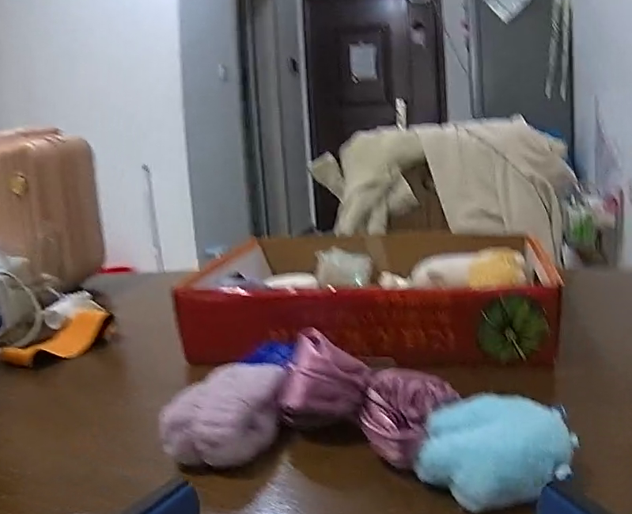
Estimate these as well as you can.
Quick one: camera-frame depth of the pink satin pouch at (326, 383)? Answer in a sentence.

In camera coordinates, the pink satin pouch at (326, 383) has a depth of 0.36 meters.

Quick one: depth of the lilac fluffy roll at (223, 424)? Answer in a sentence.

In camera coordinates, the lilac fluffy roll at (223, 424) has a depth of 0.34 meters.

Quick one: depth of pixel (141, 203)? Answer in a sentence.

In camera coordinates, pixel (141, 203) has a depth of 3.14 meters.

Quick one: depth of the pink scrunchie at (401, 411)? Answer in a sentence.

In camera coordinates, the pink scrunchie at (401, 411) has a depth of 0.35 meters.

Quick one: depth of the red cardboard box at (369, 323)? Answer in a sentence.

In camera coordinates, the red cardboard box at (369, 323) has a depth of 0.47 meters.

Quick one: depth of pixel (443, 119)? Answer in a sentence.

In camera coordinates, pixel (443, 119) has a depth of 4.77 meters.

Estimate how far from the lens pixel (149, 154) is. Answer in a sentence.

Pixel (149, 154) appears at a camera distance of 3.06 meters.

